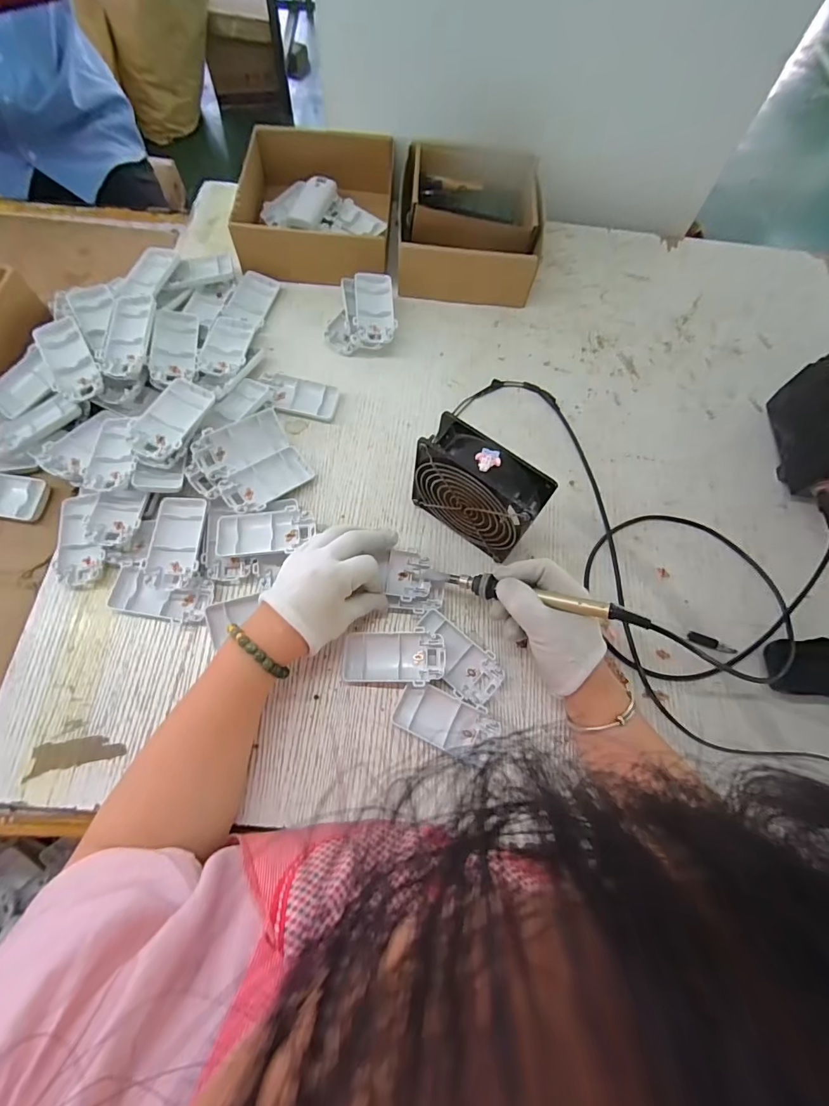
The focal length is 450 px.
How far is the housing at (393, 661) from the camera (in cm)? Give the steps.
Edge pixels: (342, 657), (445, 657)
Real size ≈ 9.7 cm
Apparent size = 445 − 342 = 103 px
Depth = focal length × real size ÷ apparent size = 450 × 9.7 ÷ 103 = 42.4 cm
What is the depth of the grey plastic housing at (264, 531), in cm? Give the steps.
Edge pixels: (214, 537), (315, 530)
Real size ≈ 10.3 cm
Apparent size = √((315 − 214)² + (537 − 530)²) = 101 px
Depth = focal length × real size ÷ apparent size = 450 × 10.3 ÷ 101 = 45.9 cm
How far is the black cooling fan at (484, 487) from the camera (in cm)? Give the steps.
Edge pixels: (417, 443), (531, 525)
Real size ≈ 13.6 cm
Apparent size = √((531 − 417)² + (525 − 443)²) = 140 px
Depth = focal length × real size ÷ apparent size = 450 × 13.6 ÷ 140 = 43.7 cm
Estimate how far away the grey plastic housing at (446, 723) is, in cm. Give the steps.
Edge pixels: (405, 688), (496, 736)
Real size ≈ 9.5 cm
Apparent size = √((496 − 405)² + (736 − 688)²) = 103 px
Depth = focal length × real size ÷ apparent size = 450 × 9.5 ÷ 103 = 41.5 cm
